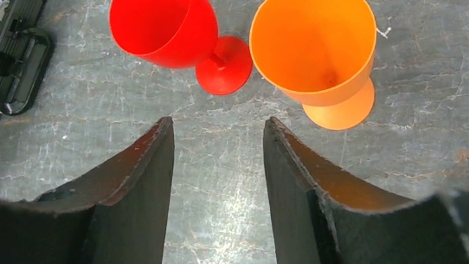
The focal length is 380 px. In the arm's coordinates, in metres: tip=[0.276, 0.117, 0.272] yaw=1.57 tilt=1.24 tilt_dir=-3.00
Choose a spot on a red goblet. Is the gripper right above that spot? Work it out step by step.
Red goblet: at (163, 28)
Spot straight below the gripper: (320, 175)
Offset right in the image ≈ -0.122 m
Offset up in the image ≈ 0.135 m
Image right, in the arm's axes = (cos(yaw), sin(yaw)) = (cos(1.57), sin(1.57)) = (0.001, 1.000)
Image up, in the arm's axes = (-sin(yaw), cos(yaw)) = (-1.000, 0.001)
Move = offset right × image right + offset up × image up = -0.122 × (0.001, 1.000) + 0.135 × (-1.000, 0.001) = (-0.135, -0.122) m
Target = tip + move = (0.276, 0.117) + (-0.135, -0.122) = (0.141, -0.005) m
Length of the move = √((-0.135)² + (-0.122)²) = 0.182 m
Lined up (within 0.02 m)? 0.182 ≥ 0.02, so no
